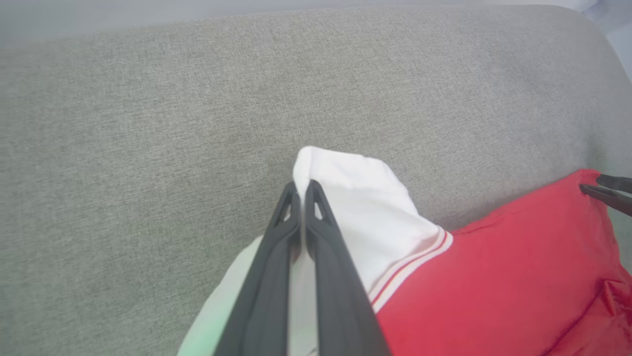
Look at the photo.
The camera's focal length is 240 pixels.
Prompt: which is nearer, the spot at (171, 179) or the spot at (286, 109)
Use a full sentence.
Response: Of the spot at (171, 179) and the spot at (286, 109), nearest the camera position is the spot at (171, 179).

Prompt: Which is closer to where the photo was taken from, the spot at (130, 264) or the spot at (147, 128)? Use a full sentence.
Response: For the spot at (130, 264) versus the spot at (147, 128), closer to the camera is the spot at (130, 264).

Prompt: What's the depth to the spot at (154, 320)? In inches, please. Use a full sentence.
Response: The spot at (154, 320) has a depth from the camera of 5.7 inches.

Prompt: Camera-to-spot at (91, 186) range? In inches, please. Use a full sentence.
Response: The spot at (91, 186) appears at a camera distance of 6.1 inches.

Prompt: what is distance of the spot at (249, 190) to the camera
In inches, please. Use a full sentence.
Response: The spot at (249, 190) lies at roughly 7.0 inches from the camera.

